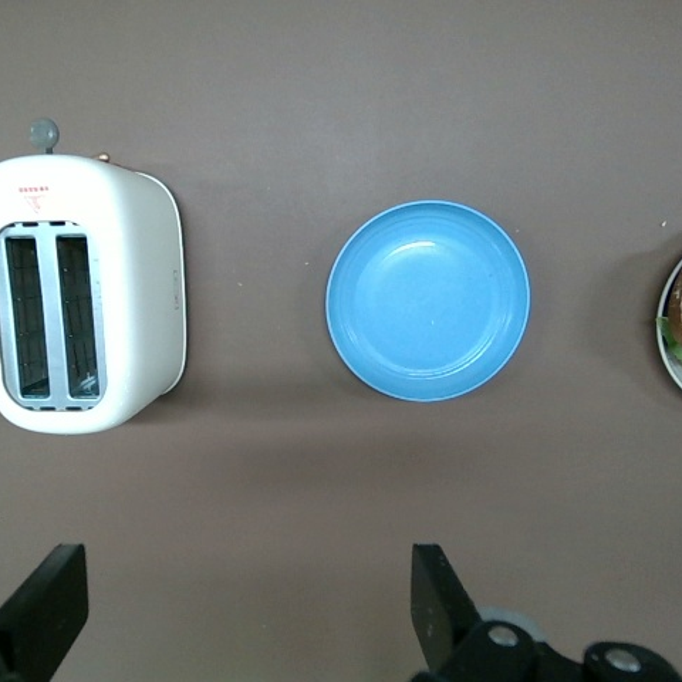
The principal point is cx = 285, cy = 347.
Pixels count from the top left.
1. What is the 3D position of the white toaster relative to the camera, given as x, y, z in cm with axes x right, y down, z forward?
[-16.7, -8.4, 44.0]
